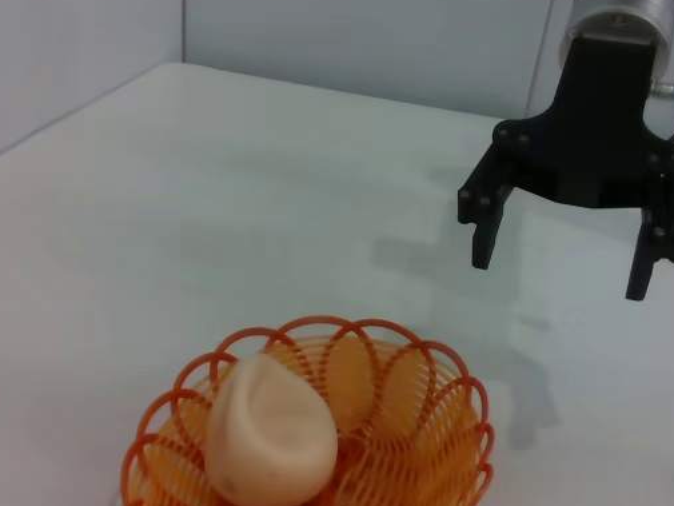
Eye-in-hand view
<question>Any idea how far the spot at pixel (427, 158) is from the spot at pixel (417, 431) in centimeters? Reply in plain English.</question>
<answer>Roughly 39.8 centimeters.</answer>
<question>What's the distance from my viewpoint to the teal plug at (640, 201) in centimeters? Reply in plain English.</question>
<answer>I'd need a view that shows the teal plug, and this one doesn't.</answer>
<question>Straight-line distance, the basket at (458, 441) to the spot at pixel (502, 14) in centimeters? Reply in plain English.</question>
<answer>Looks like 57.7 centimeters.</answer>
